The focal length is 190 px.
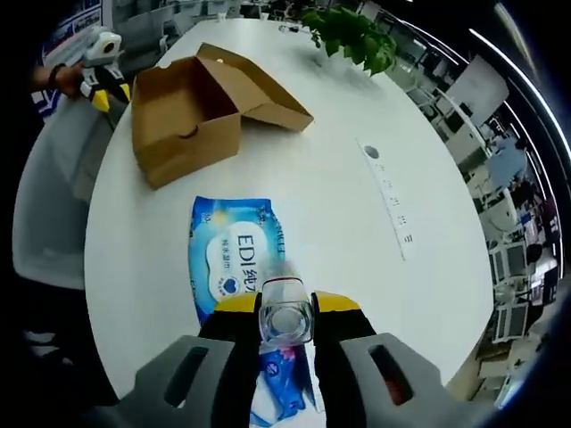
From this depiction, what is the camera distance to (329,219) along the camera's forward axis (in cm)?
29.4

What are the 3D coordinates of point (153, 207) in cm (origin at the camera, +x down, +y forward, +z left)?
(-0.5, 23.5, 20.3)

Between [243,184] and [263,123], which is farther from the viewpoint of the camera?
[263,123]

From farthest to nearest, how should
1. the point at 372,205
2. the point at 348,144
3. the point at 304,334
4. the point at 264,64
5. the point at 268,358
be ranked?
the point at 264,64 → the point at 348,144 → the point at 372,205 → the point at 268,358 → the point at 304,334

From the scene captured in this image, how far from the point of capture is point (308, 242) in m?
0.271

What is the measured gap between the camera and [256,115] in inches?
9.29

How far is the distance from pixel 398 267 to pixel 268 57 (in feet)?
2.443

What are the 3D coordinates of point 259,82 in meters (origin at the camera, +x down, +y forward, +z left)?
(-0.316, 0.382, 0.067)

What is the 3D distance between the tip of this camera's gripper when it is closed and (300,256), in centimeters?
13.3

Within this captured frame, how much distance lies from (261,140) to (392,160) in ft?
1.043

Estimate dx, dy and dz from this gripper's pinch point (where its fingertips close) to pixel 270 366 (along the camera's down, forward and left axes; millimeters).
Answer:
(112, 22, 28)

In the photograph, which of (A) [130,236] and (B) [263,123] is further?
(B) [263,123]

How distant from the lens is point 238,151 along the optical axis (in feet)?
1.011

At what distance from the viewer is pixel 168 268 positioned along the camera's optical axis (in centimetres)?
20.9

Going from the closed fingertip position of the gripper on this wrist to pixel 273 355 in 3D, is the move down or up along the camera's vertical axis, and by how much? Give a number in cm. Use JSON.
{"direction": "down", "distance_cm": 10.1}

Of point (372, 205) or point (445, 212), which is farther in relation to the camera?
point (445, 212)

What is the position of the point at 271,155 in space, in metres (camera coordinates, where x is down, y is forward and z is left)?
(-0.097, 0.320, 0.026)

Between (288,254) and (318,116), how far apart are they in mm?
325

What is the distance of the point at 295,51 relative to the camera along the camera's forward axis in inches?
23.63

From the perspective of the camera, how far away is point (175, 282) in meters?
0.205

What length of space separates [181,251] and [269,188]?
0.535 feet

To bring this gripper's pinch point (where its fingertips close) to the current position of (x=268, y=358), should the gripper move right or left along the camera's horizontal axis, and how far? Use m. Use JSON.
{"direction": "left", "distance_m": 0.030}

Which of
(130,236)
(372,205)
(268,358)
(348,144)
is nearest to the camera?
(268,358)

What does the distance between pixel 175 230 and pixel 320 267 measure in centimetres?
21.5

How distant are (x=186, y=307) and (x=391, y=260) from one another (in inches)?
13.13

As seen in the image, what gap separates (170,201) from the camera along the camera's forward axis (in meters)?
0.246

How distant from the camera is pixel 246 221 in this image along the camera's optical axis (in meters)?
0.226
